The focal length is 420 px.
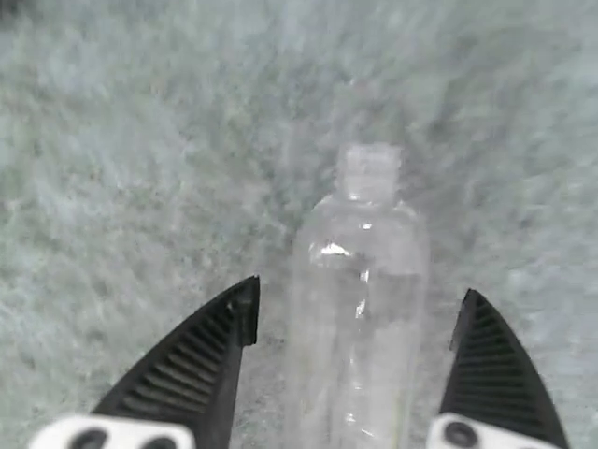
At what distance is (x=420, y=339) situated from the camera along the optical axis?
0.17m

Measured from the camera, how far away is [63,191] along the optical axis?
5.43 inches

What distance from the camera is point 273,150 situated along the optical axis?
141 millimetres

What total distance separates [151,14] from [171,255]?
0.251ft

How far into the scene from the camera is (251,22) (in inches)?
5.13

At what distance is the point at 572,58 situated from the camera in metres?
0.14

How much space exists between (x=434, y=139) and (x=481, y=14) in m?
0.04

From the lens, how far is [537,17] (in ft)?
0.45

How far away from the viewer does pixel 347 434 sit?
0.17m

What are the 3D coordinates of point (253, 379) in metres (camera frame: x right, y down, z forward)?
(-0.020, 0.059, 0.161)

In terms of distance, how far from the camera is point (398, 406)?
0.17 meters

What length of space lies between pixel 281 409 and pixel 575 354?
122mm

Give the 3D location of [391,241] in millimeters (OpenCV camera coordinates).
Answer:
(31, 6, 153)

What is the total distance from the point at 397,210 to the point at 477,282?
0.144 feet

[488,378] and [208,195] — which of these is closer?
[488,378]

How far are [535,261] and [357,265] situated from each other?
0.228 ft

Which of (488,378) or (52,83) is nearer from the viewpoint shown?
(488,378)

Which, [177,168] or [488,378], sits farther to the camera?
[177,168]

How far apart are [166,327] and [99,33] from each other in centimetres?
9.9

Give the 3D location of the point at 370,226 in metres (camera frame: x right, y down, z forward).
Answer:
(0.023, 0.000, 0.151)

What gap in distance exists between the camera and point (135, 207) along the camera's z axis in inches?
5.56
